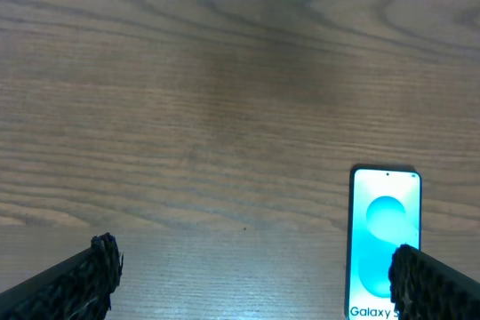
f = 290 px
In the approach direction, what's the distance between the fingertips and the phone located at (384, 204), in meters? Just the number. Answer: 0.177
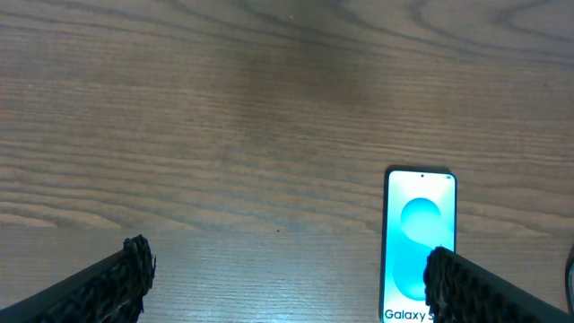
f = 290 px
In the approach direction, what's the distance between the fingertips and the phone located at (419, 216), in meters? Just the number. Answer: 0.171
